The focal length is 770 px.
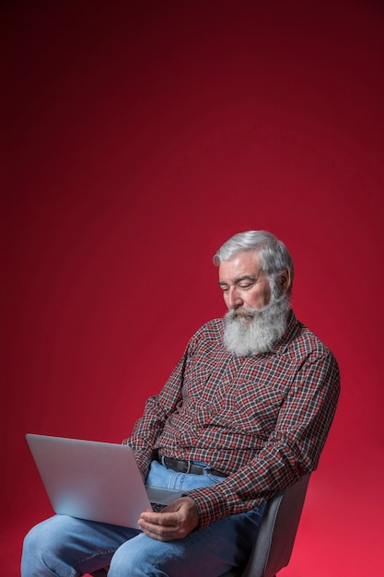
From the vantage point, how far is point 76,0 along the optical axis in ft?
13.5

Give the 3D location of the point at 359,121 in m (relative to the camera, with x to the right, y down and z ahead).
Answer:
(0.88, -0.88, 4.08)

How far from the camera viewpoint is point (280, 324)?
97.3 inches

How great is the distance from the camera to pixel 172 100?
4145 millimetres

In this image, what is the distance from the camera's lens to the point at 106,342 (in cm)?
405

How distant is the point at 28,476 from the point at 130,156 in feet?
5.75

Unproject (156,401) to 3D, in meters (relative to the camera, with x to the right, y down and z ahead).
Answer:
(-0.12, 0.39, 2.69)

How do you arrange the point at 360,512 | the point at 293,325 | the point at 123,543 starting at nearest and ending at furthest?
1. the point at 123,543
2. the point at 293,325
3. the point at 360,512

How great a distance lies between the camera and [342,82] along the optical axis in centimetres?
409

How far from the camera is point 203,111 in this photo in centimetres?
414

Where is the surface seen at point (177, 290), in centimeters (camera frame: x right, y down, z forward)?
(-8, 1, 405)

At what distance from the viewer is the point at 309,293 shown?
158 inches

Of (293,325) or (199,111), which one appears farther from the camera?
(199,111)

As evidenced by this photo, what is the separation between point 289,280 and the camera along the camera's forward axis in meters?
2.56

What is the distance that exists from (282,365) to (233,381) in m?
0.17

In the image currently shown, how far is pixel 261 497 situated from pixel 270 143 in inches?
93.4

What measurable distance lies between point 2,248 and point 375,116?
2073 millimetres

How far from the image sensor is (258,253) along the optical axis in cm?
251

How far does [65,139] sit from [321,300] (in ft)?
5.24

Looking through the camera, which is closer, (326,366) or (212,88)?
(326,366)

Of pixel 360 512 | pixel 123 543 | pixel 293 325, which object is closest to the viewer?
pixel 123 543

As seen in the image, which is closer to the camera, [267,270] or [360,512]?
[267,270]

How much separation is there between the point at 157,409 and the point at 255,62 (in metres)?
2.25
